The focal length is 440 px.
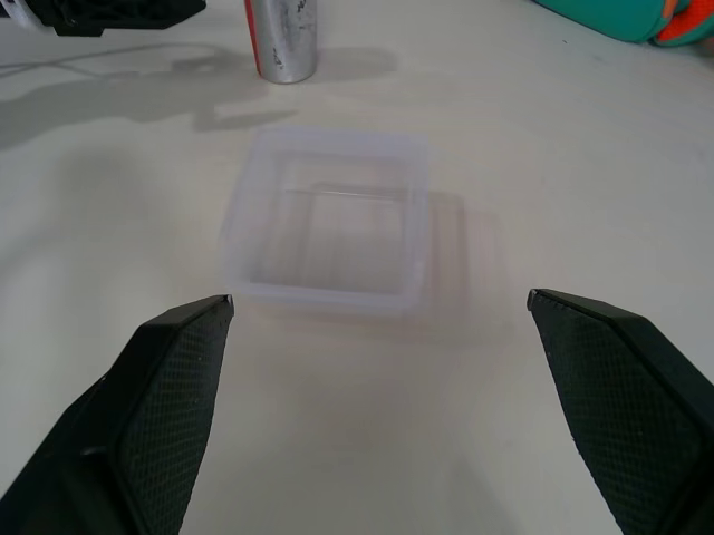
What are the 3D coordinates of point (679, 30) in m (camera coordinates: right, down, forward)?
(0.306, -0.218, 0.406)

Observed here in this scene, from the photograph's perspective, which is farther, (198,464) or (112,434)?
(198,464)

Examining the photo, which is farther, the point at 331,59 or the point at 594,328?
the point at 331,59

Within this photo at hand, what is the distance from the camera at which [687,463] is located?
0.190 feet

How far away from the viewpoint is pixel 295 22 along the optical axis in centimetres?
33.3

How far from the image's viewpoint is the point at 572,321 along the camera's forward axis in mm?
85

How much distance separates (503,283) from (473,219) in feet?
0.174

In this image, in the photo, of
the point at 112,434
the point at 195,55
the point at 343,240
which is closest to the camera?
the point at 112,434

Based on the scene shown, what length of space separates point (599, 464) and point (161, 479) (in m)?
0.072

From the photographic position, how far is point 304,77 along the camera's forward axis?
37.8 centimetres

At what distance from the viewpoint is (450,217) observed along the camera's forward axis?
295 mm

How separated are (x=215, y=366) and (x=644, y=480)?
78mm

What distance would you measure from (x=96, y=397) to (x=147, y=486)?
0.015 metres

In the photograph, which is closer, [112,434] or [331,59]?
[112,434]

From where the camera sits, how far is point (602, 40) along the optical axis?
1.471 feet

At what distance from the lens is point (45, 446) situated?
5.6cm

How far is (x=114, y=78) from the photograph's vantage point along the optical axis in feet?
1.224

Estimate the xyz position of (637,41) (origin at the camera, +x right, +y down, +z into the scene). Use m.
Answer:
(0.285, -0.222, 0.432)

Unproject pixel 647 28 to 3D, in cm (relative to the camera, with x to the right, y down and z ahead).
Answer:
(28.3, -22.6, 41.4)

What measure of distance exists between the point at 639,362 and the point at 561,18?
52.7 cm

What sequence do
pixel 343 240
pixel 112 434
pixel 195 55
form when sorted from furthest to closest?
pixel 195 55 > pixel 343 240 > pixel 112 434

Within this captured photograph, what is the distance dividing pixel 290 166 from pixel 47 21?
0.174m

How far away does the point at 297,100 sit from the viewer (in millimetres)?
371
